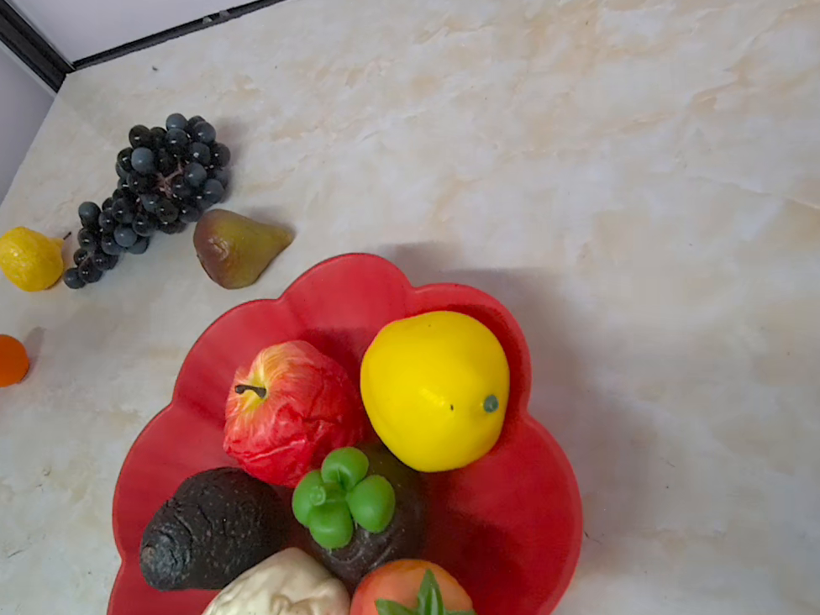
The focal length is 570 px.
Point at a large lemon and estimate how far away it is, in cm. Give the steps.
Location: (433, 382)
Edge pixels: (366, 411), (508, 371)
Apparent size = √((508 − 366)² + (411 − 371)²) = 148 px
Physical size ≈ 6.4 cm
Distance from the camera = focal length × physical size / apparent size = 570 × 6.4 / 148 = 24.6 cm
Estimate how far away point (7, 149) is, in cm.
72.9
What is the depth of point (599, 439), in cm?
27.2
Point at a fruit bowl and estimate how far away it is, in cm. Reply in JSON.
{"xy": [506, 505], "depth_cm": 26.1}
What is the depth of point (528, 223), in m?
0.336
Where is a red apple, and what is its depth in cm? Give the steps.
Location: (293, 411)
Edge pixels: (227, 451), (347, 372)
Apparent size = √((347 − 227)² + (451 − 372)²) = 144 px
Physical size ≈ 7.3 cm
Distance from the camera = focal length × physical size / apparent size = 570 × 7.3 / 144 = 28.9 cm
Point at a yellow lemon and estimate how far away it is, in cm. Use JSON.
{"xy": [24, 253], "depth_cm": 51.0}
